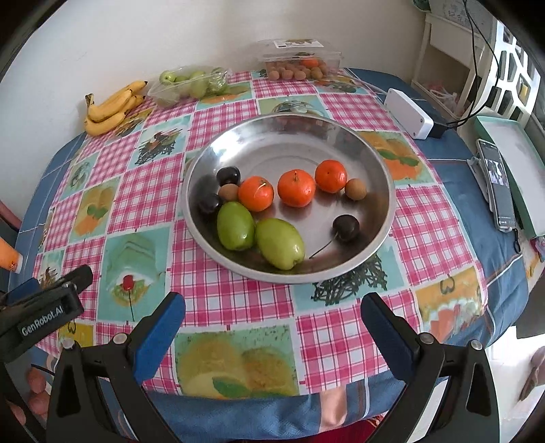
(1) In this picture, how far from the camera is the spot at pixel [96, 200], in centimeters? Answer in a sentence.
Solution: From where the picture was taken, the spot at pixel [96, 200] is about 26.7 cm away.
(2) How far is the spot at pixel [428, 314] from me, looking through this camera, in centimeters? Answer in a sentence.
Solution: The camera is separated from the spot at pixel [428, 314] by 15.8 cm.
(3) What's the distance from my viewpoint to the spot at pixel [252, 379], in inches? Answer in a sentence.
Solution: The camera sees the spot at pixel [252, 379] at a depth of 5.9 in.
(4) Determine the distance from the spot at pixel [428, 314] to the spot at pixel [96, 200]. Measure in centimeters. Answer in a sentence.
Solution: The spot at pixel [428, 314] and the spot at pixel [96, 200] sit about 50.0 cm from each other.
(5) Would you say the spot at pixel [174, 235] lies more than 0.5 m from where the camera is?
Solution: No
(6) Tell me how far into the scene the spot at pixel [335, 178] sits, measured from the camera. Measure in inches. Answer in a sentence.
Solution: In this image, the depth of the spot at pixel [335, 178] is roughly 8.2 in.
